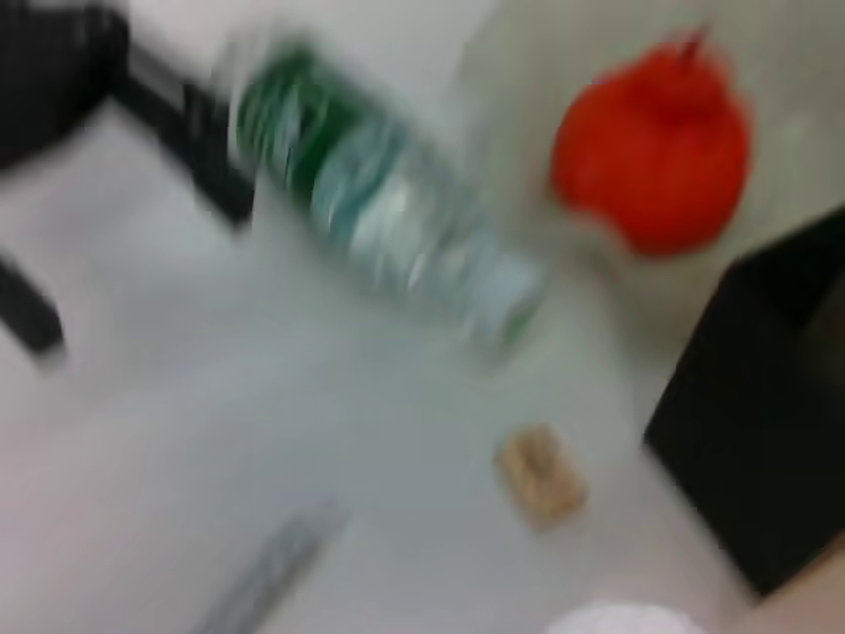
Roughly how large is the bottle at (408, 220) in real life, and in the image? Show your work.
True span: about 16.4 cm
Opposite edges: (249, 72), (525, 329)
Span in the image = sqrt((525 - 249)^2 + (329 - 72)^2) = 377 px
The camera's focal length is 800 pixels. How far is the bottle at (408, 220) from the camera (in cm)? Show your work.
Depth = focal length * true span / span in the image = 800 * 16.4 / 377 = 34.8 cm
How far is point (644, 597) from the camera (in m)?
0.290
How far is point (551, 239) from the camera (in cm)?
37.5
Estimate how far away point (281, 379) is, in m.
0.335
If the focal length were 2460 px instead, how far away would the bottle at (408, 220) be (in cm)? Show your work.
Depth = focal length * true span / span in the image = 2460 * 16.4 / 377 = 107.0 cm
